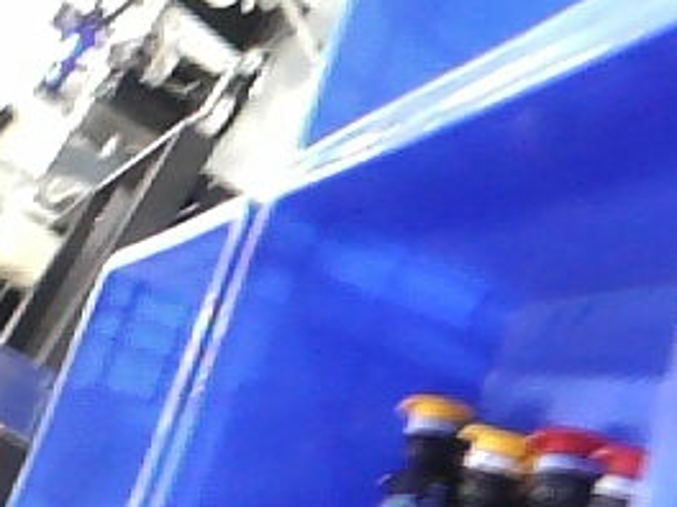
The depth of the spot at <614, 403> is 590 mm.
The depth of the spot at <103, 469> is 1100 mm.
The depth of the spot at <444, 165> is 540 mm.
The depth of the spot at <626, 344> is 598 mm.
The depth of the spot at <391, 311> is 700 mm.
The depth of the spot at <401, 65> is 719 mm.
